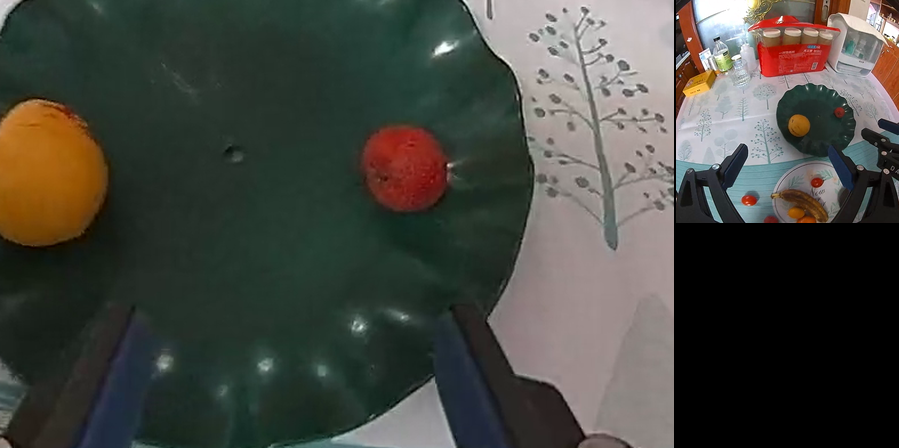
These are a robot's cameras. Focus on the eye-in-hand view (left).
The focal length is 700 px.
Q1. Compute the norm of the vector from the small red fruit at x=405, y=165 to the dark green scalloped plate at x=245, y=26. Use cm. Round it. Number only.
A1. 11

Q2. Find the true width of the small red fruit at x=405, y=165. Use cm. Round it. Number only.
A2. 3

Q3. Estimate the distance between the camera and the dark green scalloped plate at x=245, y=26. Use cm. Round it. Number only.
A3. 32

